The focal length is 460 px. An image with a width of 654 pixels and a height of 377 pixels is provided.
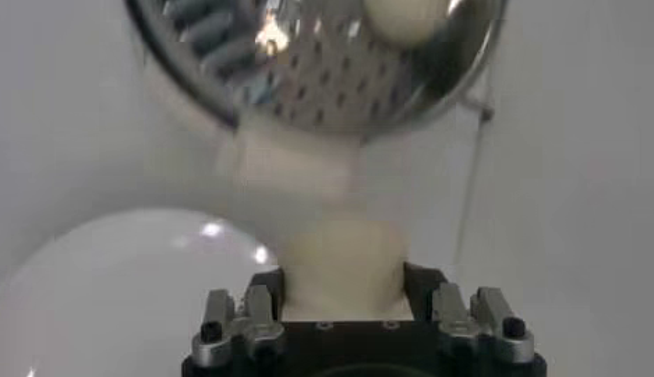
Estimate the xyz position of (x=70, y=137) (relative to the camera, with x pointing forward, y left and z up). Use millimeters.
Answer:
(433, 245, 49)

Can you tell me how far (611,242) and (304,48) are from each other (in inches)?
13.51

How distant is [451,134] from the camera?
23.68 inches

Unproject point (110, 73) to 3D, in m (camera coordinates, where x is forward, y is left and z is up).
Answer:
(0.447, 0.214, 0.114)

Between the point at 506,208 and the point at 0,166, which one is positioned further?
the point at 506,208

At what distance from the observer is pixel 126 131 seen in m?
0.452

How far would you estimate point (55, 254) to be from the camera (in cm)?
40.7

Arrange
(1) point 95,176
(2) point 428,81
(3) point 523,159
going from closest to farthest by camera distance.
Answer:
(2) point 428,81
(1) point 95,176
(3) point 523,159

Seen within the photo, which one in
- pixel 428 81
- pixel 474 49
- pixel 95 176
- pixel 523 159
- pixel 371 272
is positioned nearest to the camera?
pixel 371 272

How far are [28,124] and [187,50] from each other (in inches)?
8.02

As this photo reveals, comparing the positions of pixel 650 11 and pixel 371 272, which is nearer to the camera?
pixel 371 272

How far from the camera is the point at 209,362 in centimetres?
14.5

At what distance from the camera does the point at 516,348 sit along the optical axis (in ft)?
0.493

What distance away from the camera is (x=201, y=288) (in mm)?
473

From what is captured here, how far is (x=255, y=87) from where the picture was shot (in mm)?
353

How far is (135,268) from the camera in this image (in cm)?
44.8

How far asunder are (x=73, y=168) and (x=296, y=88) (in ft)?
0.772

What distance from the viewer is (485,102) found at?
0.622 metres

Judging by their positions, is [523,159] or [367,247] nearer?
[367,247]

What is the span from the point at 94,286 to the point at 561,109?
537mm

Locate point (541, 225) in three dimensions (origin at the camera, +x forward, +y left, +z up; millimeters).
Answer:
(513, -240, -41)

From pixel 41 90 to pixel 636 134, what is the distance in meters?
0.575

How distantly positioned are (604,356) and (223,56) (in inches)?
16.53
